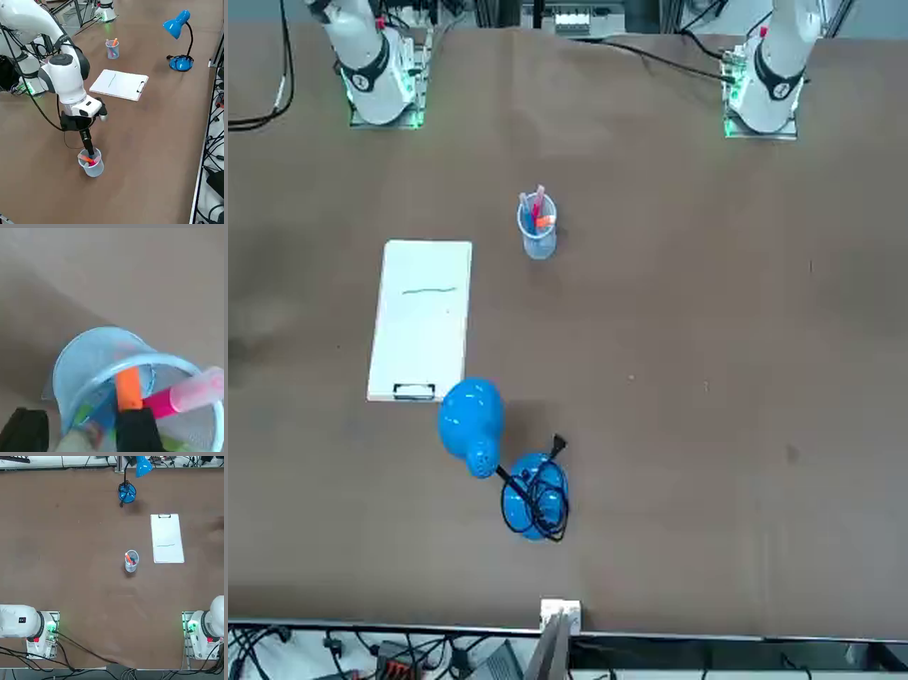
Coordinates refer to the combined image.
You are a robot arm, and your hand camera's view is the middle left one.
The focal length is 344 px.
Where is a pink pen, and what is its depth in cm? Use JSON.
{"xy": [193, 391], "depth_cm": 15.3}
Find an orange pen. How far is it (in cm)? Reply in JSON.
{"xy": [127, 387], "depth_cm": 16.3}
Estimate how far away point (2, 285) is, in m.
0.24
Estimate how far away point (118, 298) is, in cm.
25.7
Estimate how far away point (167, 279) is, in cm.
26.4
